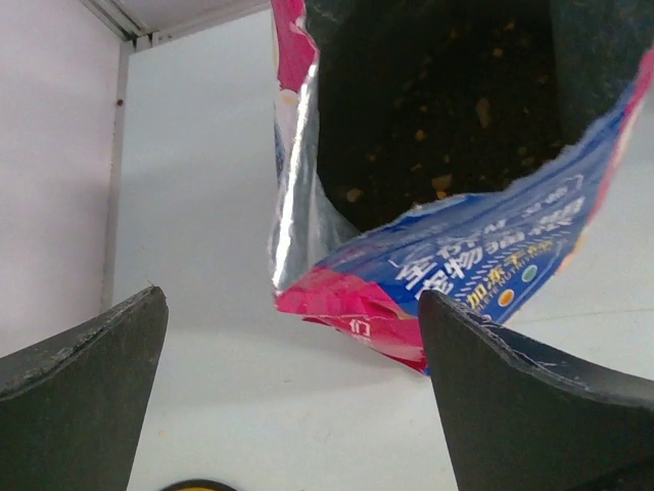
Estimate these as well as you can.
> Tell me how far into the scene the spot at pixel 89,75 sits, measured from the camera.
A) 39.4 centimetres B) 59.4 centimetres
B
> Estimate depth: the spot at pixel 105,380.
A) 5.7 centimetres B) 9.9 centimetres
B
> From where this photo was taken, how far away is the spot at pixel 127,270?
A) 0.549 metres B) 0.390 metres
A
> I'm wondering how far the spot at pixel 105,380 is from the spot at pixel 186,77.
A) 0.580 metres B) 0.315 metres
A
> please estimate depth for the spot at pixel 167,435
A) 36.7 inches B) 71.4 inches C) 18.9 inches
C
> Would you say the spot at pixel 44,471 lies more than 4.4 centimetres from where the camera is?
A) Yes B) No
A
